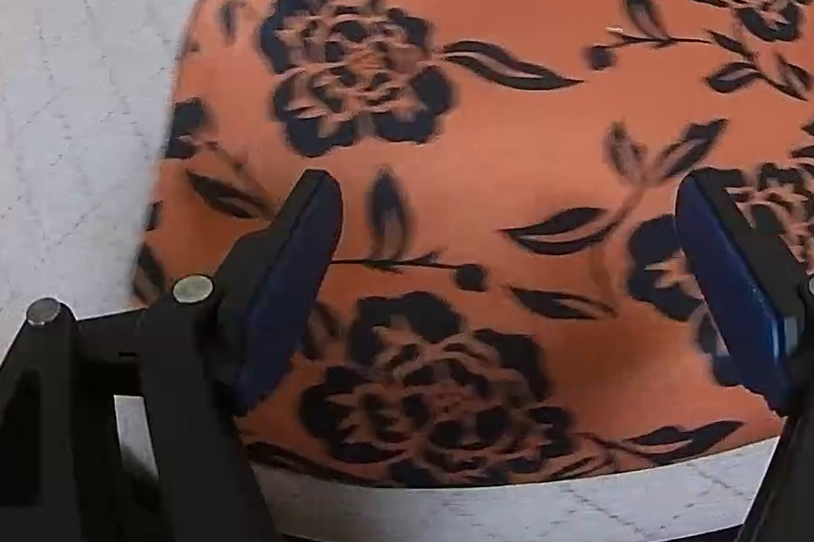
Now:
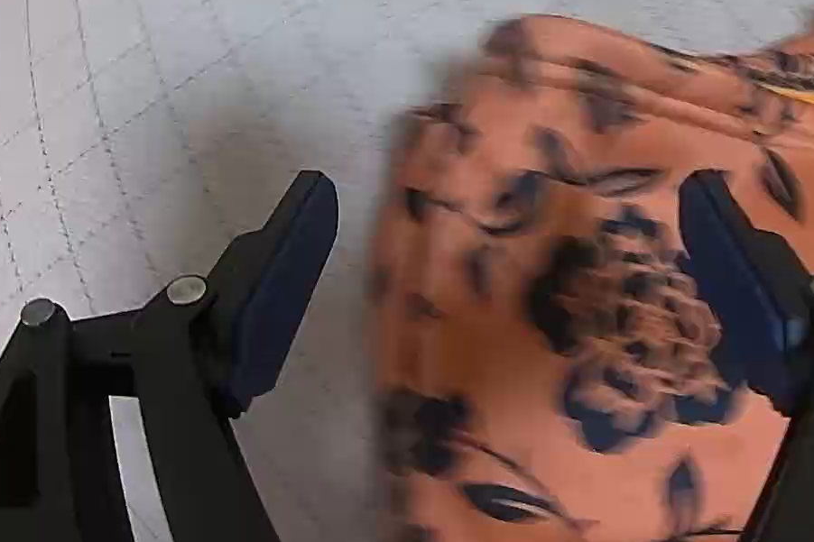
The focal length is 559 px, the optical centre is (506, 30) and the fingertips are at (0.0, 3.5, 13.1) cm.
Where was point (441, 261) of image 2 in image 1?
[206, 16]
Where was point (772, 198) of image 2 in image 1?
out of view
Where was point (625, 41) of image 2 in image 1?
out of view
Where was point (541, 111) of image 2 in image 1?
out of view
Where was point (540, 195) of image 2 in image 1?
out of view
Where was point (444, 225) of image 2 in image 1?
out of view
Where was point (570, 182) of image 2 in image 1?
out of view
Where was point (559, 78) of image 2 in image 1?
out of view
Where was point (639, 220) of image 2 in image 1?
out of view
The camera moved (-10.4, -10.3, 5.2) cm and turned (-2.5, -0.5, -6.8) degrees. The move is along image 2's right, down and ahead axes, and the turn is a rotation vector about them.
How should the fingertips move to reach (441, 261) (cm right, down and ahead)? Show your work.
Same point in image 1: (206, 16)
Lens distortion: too large to triangulate
Depth ~ 16.5 cm
Right of the camera ~ -2.1 cm
Down from the camera ~ 7.3 cm
From the fingertips = (right, down, depth) - fingertips = (-2.1, 7.3, 16.5) - (0.0, 3.5, 13.1) = (-2.1, 3.8, 3.4) cm
Between the fingers? no
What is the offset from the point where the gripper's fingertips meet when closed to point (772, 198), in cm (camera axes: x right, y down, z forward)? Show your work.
Same point in image 1: out of view, so can't triangulate
Depth ~ 19.5 cm
Right of the camera ~ 10.5 cm
Down from the camera ~ 6.7 cm
From the fingertips = (right, down, depth) - fingertips = (10.5, 6.7, 19.5) - (0.0, 3.5, 13.1) = (10.5, 3.2, 6.4) cm
Between the fingers? no
